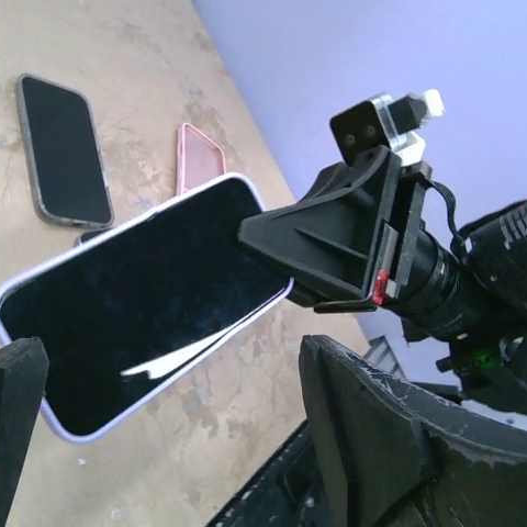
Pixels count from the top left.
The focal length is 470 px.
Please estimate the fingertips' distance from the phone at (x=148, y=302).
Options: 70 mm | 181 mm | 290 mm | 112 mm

70 mm

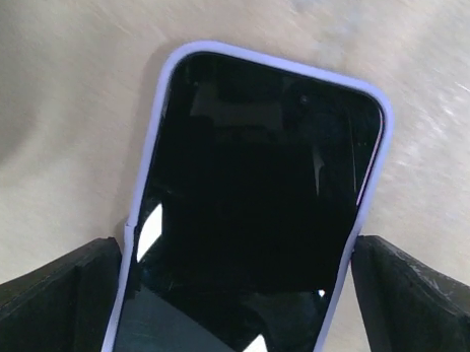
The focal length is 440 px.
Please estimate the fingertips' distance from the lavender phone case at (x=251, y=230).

8 mm.

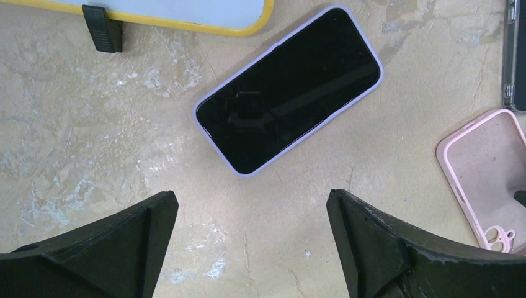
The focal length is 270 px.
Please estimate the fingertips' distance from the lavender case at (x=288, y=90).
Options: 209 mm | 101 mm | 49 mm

101 mm

